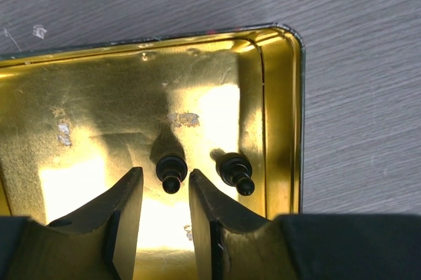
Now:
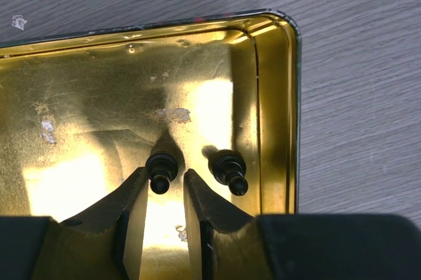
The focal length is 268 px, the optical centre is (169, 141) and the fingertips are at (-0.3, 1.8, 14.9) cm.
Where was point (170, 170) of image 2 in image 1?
[180, 171]
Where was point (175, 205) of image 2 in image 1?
[183, 205]
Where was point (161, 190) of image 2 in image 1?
[172, 190]
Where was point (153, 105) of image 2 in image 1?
[164, 110]
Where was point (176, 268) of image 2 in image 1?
[184, 266]
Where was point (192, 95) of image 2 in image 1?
[201, 100]
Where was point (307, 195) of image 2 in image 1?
[310, 197]
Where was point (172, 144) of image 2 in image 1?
[182, 147]
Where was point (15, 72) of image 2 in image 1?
[35, 78]
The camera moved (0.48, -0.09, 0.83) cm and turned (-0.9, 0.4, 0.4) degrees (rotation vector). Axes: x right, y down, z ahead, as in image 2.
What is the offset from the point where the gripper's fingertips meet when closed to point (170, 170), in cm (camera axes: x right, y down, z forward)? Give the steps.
Same point in image 1: (180, 171)
Lens distortion: small
With the camera's turn undone = (180, 171) rotated by (0.9, -0.4, -0.4) degrees = (178, 167)
Disparity in x = 178 − 170 = 8 px, too small to triangulate
Depth ≈ 14.8 cm
Right of the camera = (x − centre x) × depth / focal length = (170 − 169) × 14.8 / 268 = 0.1 cm
Down from the camera = (y − centre y) × depth / focal length = (170 − 141) × 14.8 / 268 = 1.6 cm
Offset = (right, down, depth) − fingertips = (0.1, 1.6, 14.8) − (-0.3, 1.8, 14.9) = (0.4, -0.2, -0.1) cm
Between the fingers? yes
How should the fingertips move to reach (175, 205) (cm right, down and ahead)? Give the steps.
Same point in image 1: (183, 205)
Lens distortion: small
With the camera's turn undone = (183, 205) rotated by (0.9, -0.4, -0.4) degrees = (182, 200)
Disparity in x = 182 − 175 = 7 px, too small to triangulate
Depth ≈ 16.9 cm
Right of the camera = (x − centre x) × depth / focal length = (175 − 169) × 16.9 / 268 = 0.4 cm
Down from the camera = (y − centre y) × depth / focal length = (205 − 141) × 16.9 / 268 = 4.0 cm
Offset = (right, down, depth) − fingertips = (0.4, 4.0, 16.9) − (-0.3, 1.8, 14.9) = (0.7, 2.2, 2.0) cm
Between the fingers? no
